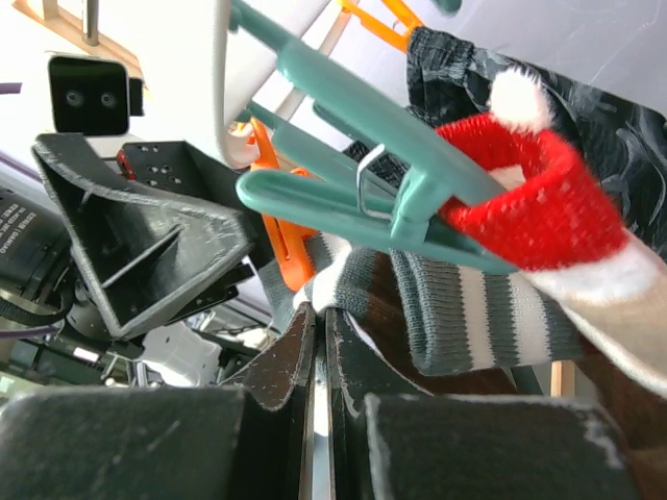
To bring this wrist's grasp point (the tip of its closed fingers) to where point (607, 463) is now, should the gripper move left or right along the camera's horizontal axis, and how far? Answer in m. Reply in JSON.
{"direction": "right", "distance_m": 0.025}

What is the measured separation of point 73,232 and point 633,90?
61.6 centimetres

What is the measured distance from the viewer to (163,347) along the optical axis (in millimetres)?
394

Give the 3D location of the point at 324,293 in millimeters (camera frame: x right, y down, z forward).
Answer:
(-3, 13, 133)

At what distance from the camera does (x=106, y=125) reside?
0.757ft

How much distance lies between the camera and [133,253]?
0.18 m

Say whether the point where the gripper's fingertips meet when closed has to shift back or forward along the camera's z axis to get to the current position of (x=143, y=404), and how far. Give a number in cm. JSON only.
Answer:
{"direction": "back", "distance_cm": 11.6}

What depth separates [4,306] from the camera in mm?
239

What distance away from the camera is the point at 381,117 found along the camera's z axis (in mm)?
71

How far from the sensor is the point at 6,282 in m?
0.23

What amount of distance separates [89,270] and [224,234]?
71 millimetres

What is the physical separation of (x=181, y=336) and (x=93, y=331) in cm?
15.4

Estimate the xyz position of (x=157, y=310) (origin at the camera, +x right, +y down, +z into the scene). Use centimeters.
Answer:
(-7.0, 2.3, 16.3)

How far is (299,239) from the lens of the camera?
0.600 feet

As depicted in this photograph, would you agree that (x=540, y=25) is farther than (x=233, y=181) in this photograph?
Yes

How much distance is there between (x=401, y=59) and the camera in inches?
20.58

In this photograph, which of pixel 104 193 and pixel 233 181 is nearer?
pixel 104 193

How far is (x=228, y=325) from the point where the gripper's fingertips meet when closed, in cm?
62.6

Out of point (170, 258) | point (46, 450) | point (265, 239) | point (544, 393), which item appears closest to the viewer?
point (46, 450)

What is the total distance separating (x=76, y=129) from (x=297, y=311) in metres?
0.18

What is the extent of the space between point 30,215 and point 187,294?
0.15 m

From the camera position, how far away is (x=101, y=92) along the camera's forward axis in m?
0.22

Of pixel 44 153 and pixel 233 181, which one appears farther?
pixel 233 181

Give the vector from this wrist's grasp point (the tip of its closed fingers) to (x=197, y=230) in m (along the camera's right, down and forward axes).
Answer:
(-0.046, -0.029, 0.001)

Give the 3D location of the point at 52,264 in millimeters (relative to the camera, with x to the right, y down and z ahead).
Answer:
(-165, 6, 238)

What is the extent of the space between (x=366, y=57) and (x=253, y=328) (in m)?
0.49

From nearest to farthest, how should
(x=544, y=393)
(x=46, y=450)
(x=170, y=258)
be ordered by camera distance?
(x=46, y=450) → (x=170, y=258) → (x=544, y=393)
